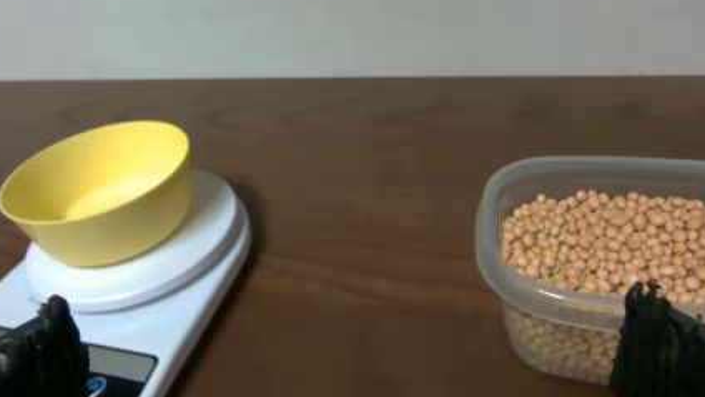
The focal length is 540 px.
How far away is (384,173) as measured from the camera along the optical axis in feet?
1.468

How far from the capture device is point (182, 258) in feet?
1.060

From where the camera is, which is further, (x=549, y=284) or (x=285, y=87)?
(x=285, y=87)

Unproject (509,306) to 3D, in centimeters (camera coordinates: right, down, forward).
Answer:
(7.4, 5.1, 25.9)

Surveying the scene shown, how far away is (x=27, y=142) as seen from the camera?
59.3cm

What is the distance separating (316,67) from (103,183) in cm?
31.2

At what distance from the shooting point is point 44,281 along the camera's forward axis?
0.325m

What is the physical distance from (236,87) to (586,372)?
0.504 m

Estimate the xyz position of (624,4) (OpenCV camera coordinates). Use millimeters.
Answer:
(259, -185, 505)

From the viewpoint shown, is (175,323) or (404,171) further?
(404,171)

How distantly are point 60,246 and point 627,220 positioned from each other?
0.309 m

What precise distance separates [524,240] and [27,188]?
307 millimetres

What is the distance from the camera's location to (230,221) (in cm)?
35.0

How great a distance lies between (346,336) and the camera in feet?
1.033

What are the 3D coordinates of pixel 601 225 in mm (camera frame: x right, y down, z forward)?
(128, 13, 283)

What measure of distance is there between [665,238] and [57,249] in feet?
1.076

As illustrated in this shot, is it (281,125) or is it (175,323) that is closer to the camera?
(175,323)

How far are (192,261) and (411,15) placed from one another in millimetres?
368

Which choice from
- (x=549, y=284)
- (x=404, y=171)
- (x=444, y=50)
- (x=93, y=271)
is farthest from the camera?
(x=444, y=50)

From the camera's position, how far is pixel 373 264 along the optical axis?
1.183ft

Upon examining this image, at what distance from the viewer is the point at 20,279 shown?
1.139ft

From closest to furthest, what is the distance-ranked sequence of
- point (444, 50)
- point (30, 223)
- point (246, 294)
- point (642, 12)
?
point (30, 223) < point (246, 294) < point (642, 12) < point (444, 50)

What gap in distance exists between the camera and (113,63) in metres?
0.690
